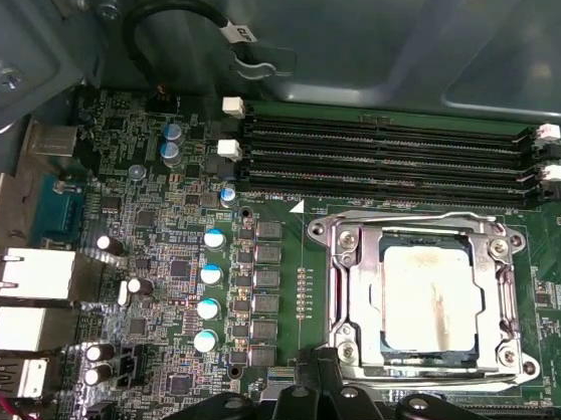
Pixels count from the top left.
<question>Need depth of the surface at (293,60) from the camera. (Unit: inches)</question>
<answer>7</answer>
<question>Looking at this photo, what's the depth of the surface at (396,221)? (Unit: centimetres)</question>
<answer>18</answer>
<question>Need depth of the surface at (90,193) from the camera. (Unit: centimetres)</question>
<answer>18</answer>
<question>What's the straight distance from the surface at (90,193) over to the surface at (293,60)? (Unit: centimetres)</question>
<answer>11</answer>
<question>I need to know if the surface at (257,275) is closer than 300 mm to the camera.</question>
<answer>yes</answer>
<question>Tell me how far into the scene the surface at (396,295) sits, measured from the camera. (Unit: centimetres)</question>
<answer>17</answer>
